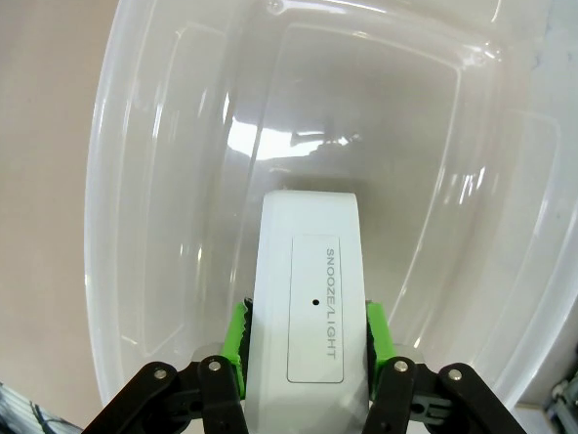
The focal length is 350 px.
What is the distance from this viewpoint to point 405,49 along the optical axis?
0.19 m

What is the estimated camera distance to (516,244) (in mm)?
216

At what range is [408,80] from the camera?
0.20 metres

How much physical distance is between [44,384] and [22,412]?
498 millimetres

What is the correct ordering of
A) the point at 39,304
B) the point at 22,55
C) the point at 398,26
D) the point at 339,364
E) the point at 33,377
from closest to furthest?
the point at 339,364, the point at 398,26, the point at 22,55, the point at 39,304, the point at 33,377

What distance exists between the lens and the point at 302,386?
10.8 centimetres

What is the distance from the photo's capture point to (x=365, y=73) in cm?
20.0

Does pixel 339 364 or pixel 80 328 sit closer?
pixel 339 364

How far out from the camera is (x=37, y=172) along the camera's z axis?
0.24 meters

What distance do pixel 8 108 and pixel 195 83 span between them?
0.607 ft

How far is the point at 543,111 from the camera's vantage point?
0.609ft

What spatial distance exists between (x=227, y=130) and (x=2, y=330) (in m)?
0.36

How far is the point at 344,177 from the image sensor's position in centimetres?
21.9

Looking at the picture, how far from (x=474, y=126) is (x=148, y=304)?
0.27 metres

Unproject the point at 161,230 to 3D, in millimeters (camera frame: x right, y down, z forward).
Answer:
(-91, 9, 242)

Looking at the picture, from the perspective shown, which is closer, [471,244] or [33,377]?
[471,244]

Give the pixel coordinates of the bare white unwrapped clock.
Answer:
[312,309]

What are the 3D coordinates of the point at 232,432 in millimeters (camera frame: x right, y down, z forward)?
(-13, 51, 72)
